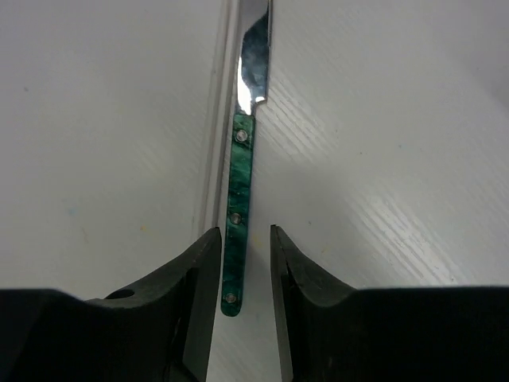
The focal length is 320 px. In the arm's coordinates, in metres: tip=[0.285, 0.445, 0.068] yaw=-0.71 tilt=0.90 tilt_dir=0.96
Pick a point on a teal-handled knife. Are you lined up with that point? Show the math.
Teal-handled knife: at (253, 60)
Where the gripper would land if it went straight down: (254, 227)
Gap right in the image ≈ 0.001 m
Gap up in the image ≈ 0.094 m
Image right, in the arm's axes = (cos(yaw), sin(yaw)) = (cos(-0.71), sin(-0.71)) = (0.758, -0.652)
Image up, in the arm's axes = (-sin(yaw), cos(yaw)) = (0.652, 0.758)
Move = gap right * image right + gap up * image up = 0.001 * (0.758, -0.652) + 0.094 * (0.652, 0.758) = (0.062, 0.071) m
Target = tip + move = (0.285, 0.445) + (0.062, 0.071) = (0.347, 0.516) m
Length of the move = sqrt(0.062^2 + 0.071^2) = 0.094 m
Lined up (within 0.02 m)? 0.094 >= 0.02, so no
